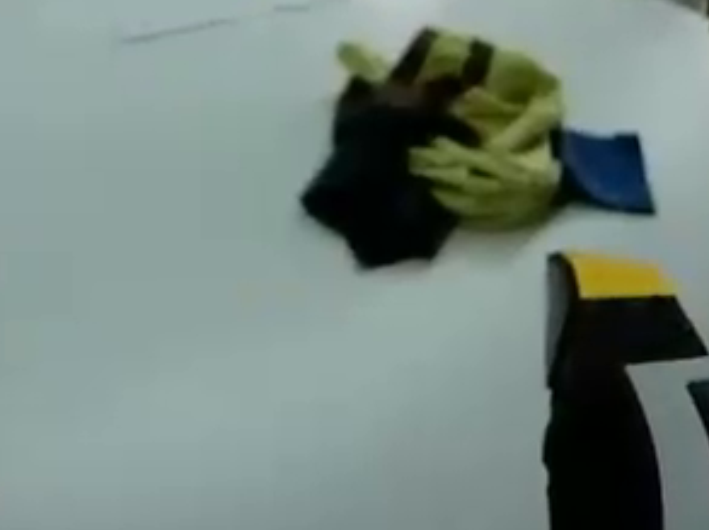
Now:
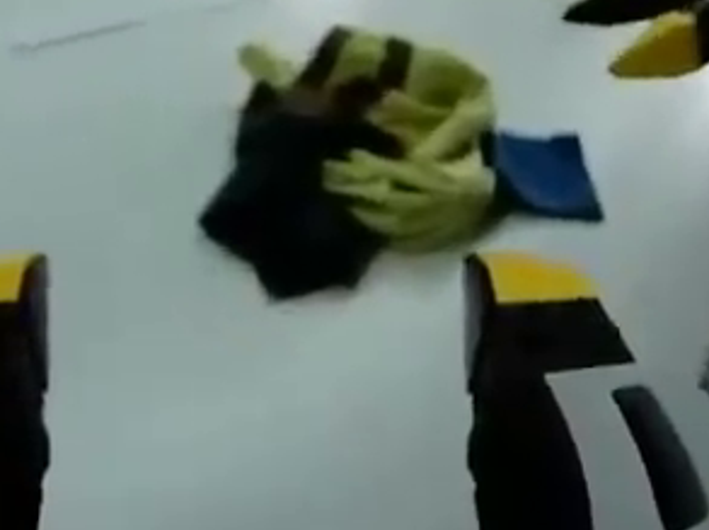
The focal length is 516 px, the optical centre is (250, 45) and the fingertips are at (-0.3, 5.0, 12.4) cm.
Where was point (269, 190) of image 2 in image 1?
[363, 174]
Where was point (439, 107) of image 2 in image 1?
[514, 104]
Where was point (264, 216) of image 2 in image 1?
[358, 196]
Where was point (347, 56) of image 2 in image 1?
[434, 56]
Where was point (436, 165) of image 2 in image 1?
[510, 156]
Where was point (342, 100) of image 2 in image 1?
[430, 94]
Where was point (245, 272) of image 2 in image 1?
[338, 244]
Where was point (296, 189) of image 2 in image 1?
[388, 175]
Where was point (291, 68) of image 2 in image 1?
[384, 65]
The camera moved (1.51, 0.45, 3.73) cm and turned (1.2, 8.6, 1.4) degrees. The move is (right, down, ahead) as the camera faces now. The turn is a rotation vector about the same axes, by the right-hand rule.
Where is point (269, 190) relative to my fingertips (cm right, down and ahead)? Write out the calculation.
Match in image 1: (363, 174)
Lens distortion: too large to triangulate
Estimated depth ≈ 27.9 cm
Right of the camera ≈ 1.1 cm
Down from the camera ≈ 8.1 cm
Offset = (right, down, depth) − fingertips = (1.1, 8.1, 27.9) − (-0.3, 5.0, 12.4) = (1.4, 3.1, 15.5) cm
Would the fingertips close on that exact spot? no
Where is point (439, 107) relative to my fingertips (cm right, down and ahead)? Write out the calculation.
Match in image 1: (514, 104)
Lens distortion: too large to triangulate
Estimated depth ≈ 30.1 cm
Right of the camera ≈ 11.6 cm
Down from the camera ≈ 3.8 cm
Offset = (right, down, depth) − fingertips = (11.6, 3.8, 30.1) − (-0.3, 5.0, 12.4) = (11.9, -1.2, 17.7) cm
Would the fingertips close on that exact spot? no
